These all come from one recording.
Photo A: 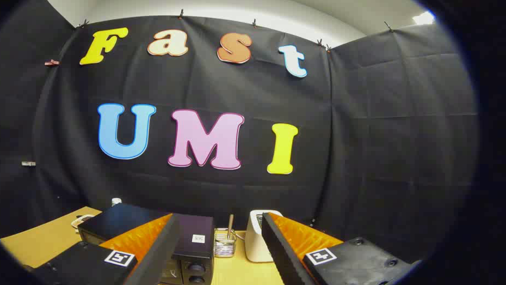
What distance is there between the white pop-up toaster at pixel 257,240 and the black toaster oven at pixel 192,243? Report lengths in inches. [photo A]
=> Around 9.0in
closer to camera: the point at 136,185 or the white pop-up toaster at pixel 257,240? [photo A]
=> The white pop-up toaster at pixel 257,240
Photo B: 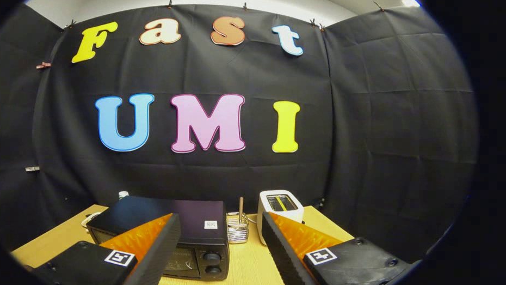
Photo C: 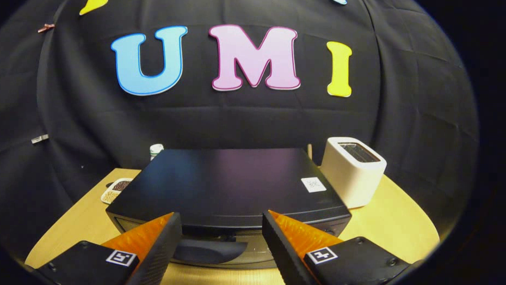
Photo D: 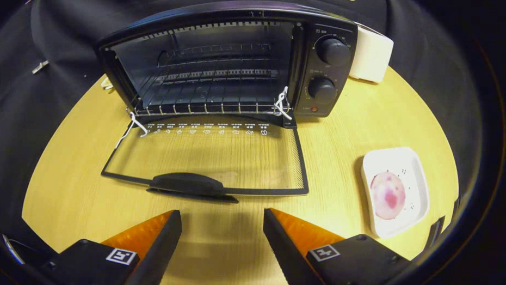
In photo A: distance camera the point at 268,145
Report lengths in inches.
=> Around 36.6in
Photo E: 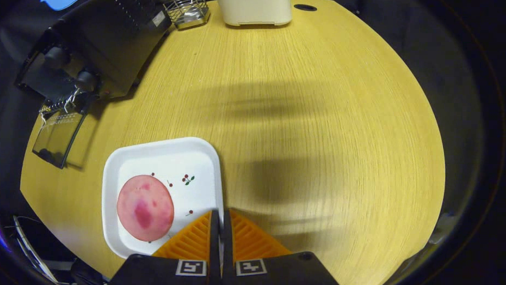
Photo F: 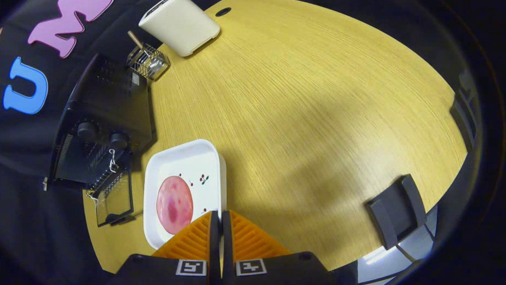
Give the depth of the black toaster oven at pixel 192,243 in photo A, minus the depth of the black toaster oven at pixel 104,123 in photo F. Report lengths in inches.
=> 3.7in
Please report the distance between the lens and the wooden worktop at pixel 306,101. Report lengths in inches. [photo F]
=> Around 8.4in
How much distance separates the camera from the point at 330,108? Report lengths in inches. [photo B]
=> Around 41.0in
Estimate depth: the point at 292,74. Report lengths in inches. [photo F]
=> Around 9.1in
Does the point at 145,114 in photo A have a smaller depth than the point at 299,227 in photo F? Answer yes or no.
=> No
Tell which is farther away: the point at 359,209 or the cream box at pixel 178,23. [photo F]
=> The cream box at pixel 178,23
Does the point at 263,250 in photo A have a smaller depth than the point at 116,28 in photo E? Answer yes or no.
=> No
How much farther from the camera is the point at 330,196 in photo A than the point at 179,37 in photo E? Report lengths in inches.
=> 28.5in
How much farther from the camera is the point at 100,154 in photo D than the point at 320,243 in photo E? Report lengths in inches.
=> 4.2in
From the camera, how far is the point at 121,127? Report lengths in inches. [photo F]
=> Around 9.5in
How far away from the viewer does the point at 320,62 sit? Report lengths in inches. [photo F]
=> Around 8.5in
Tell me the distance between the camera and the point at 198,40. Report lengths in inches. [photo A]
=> Around 32.4in
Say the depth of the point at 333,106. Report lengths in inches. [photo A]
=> Around 42.9in
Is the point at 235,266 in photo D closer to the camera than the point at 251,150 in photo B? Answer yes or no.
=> Yes
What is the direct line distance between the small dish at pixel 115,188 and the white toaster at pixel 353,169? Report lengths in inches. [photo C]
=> Around 27.0in
